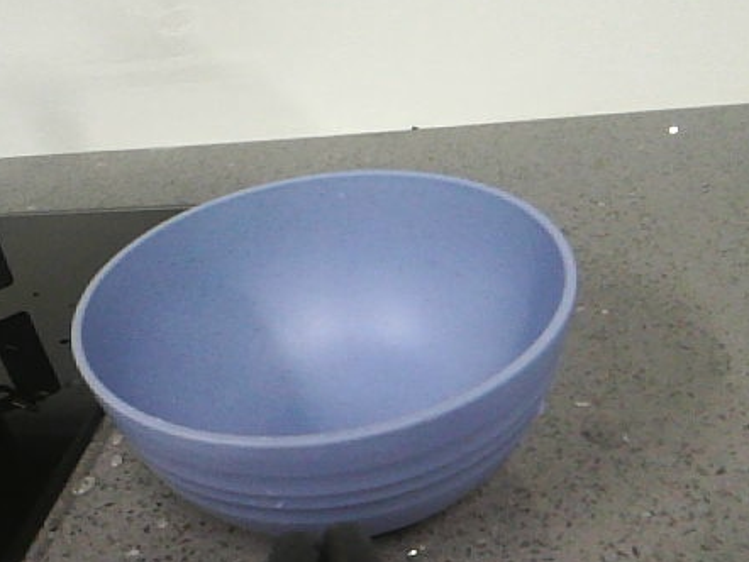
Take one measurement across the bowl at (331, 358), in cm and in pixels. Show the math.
Real size ≈ 13.2 cm
Edge pixels: (71, 342), (557, 358)
Size in pixels = √((557 - 71)² + (358 - 342)²) = 486 px
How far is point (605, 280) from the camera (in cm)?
35.9
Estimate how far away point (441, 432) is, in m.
0.193
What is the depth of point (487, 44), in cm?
49.3
